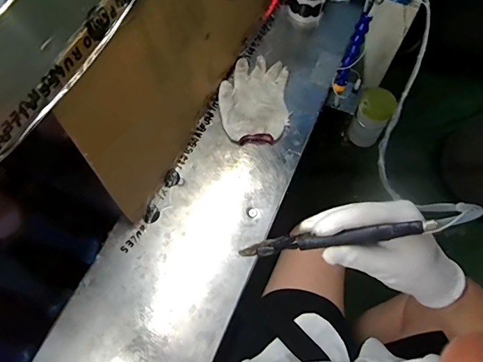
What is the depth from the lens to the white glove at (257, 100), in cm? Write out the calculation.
Opposite edges: (259, 55), (259, 143)
True size across the view ≈ 17.2 cm
Size in pixels = 143 - 55 = 88 px
Focal length ≈ 400 px
Depth = focal length · true size / size in pixels = 400 · 17.2 / 88 = 78.2 cm
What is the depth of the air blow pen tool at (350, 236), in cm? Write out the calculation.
Opposite edges: (239, 250), (436, 226)
True size across the view ≈ 16.5 cm
Size in pixels = √((436 - 239)² + (250 - 226)²) = 198 px
Depth = focal length · true size / size in pixels = 400 · 16.5 / 198 = 33.3 cm
